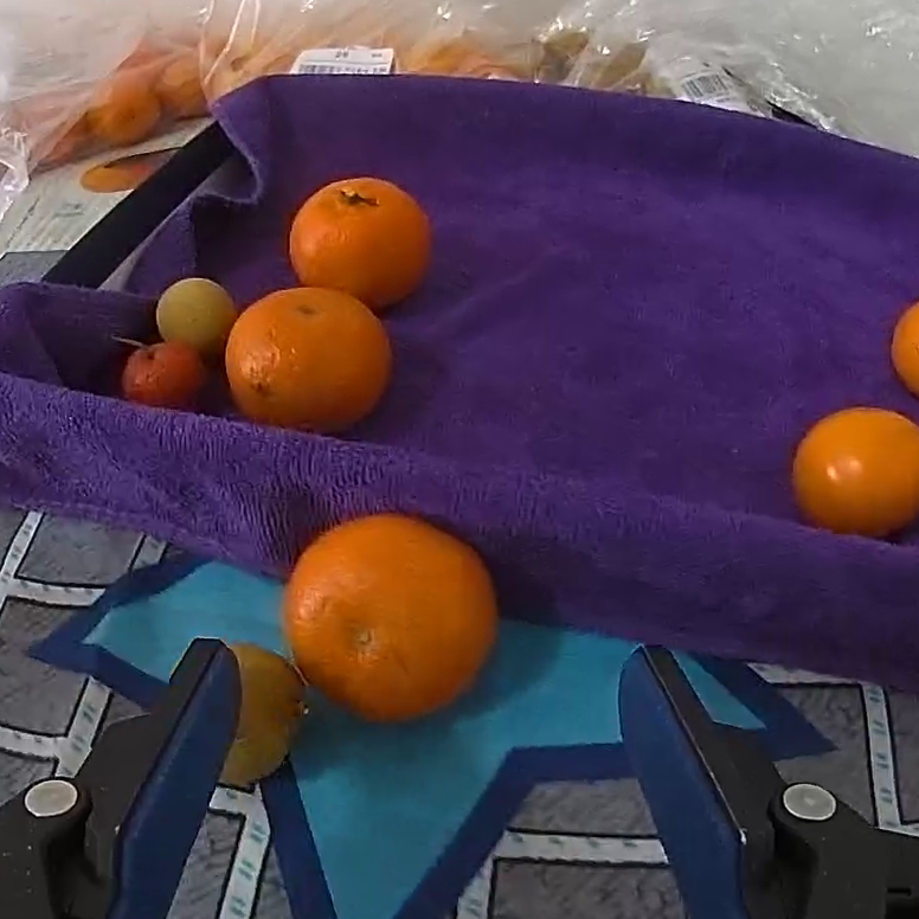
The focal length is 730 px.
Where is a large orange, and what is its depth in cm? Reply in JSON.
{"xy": [390, 616], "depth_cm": 12.4}
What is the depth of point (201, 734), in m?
0.09
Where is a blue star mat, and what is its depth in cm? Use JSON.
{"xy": [371, 860], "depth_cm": 12.2}
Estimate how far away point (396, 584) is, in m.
0.12
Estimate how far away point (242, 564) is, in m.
0.16
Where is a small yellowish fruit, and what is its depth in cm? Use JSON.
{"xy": [263, 714], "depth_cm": 12.7}
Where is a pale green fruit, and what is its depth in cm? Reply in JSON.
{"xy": [197, 314], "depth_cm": 19.6}
